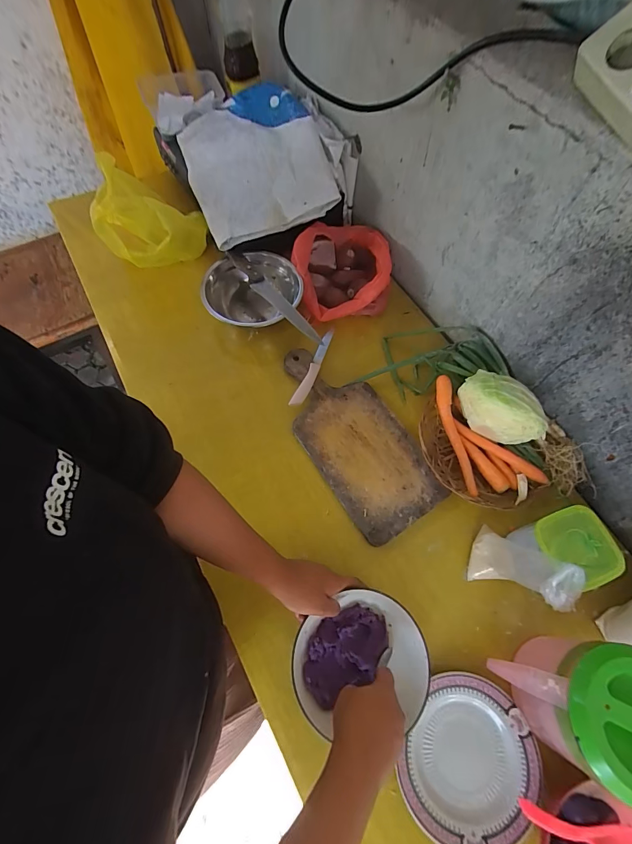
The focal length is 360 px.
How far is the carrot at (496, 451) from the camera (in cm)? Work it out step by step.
Opposite edges: (456, 425), (549, 483)
Physical size ≈ 18.2 cm
Apparent size = √((549 - 456)² + (483 - 425)²) = 110 px
Depth = focal length × physical size / apparent size = 360 × 18.2 / 110 = 59.6 cm
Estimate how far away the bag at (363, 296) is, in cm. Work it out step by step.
Opposite edges: (290, 260), (392, 260)
Physical size ≈ 20.6 cm
Apparent size = 392 - 290 = 102 px
Depth = focal length × physical size / apparent size = 360 × 20.6 / 102 = 72.7 cm
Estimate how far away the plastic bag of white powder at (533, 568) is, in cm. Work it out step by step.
Opposite edges: (470, 549), (579, 598)
Physical size ≈ 16.5 cm
Apparent size = √((579 - 470)² + (598 - 549)²) = 120 px
Depth = focal length × physical size / apparent size = 360 × 16.5 / 120 = 49.5 cm
